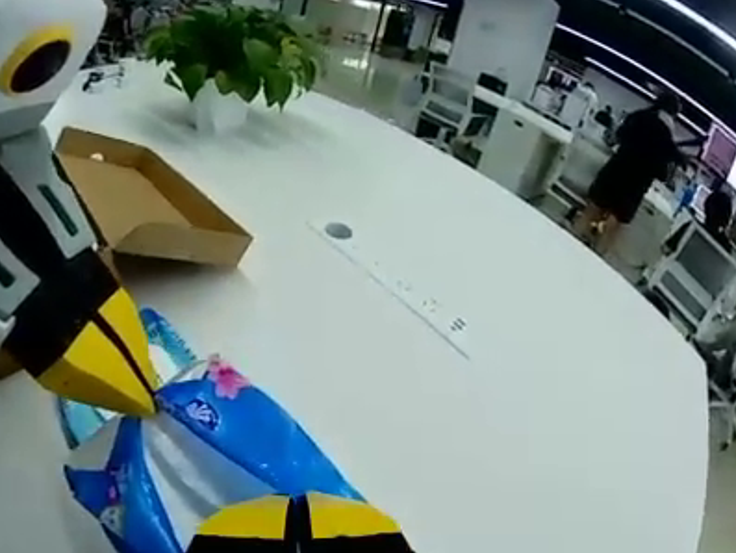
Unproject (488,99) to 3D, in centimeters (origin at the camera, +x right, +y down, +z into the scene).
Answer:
(107.2, -151.4, 299.4)

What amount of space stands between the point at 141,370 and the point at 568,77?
6.172 metres

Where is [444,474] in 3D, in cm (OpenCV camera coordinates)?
(7.1, 16.4, 29.9)

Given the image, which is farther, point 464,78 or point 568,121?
point 568,121

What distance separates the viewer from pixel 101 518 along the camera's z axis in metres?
0.099

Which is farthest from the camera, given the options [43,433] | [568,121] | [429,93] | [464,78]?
[568,121]

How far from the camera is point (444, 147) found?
133.95 inches

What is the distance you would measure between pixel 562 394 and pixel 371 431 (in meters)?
0.261

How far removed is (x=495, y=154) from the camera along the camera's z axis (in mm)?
2948

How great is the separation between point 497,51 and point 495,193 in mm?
5004

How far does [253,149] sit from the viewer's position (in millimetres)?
720

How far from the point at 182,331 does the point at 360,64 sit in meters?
5.767

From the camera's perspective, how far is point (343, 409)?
32.5 cm

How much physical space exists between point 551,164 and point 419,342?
3129 mm

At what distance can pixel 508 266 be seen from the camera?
2.039ft

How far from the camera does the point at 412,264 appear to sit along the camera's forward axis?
0.535 meters

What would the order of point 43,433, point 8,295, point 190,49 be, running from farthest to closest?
point 190,49 → point 43,433 → point 8,295

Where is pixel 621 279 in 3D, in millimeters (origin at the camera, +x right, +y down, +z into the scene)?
(603, -13, 780)

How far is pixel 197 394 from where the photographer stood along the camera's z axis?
0.472 feet

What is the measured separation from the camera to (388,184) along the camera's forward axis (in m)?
0.734

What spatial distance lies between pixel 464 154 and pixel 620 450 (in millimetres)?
3225

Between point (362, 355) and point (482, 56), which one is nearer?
point (362, 355)
